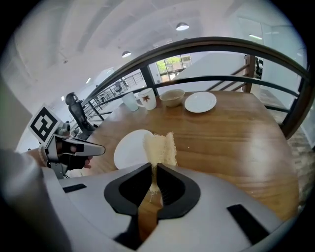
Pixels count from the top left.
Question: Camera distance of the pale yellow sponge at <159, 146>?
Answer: About 11.6 cm.

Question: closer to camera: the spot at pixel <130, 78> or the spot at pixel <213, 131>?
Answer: The spot at pixel <213, 131>.

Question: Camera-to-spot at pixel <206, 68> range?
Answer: About 116.2 cm.

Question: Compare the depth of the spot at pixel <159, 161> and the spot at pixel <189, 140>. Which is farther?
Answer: The spot at pixel <189, 140>.

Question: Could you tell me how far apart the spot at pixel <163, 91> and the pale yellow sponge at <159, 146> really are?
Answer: About 52.5 cm.

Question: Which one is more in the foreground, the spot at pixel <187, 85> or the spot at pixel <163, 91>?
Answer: The spot at pixel <163, 91>.

